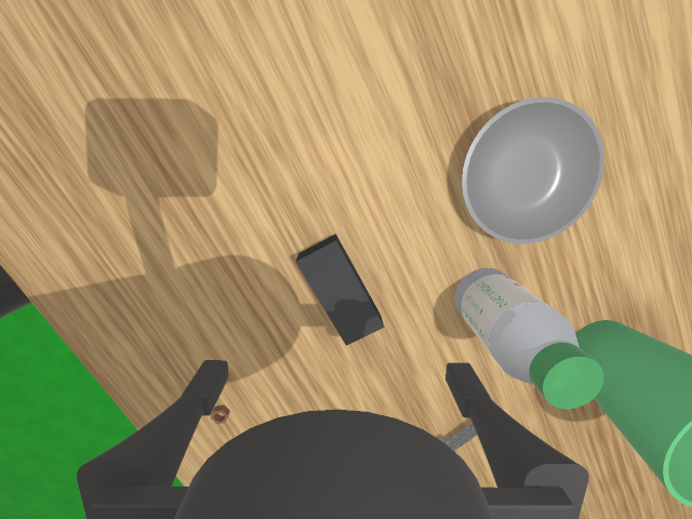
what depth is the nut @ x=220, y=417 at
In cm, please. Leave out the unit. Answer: 30.3
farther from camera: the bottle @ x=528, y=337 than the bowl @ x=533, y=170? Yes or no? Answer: no
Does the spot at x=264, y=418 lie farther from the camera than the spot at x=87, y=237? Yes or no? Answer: yes
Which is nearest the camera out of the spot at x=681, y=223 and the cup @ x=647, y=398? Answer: cup @ x=647, y=398
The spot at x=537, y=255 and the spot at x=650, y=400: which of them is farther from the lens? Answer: spot at x=537, y=255
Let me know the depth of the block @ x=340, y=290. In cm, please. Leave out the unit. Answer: 25.3
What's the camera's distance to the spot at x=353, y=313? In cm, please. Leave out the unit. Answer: 25.9
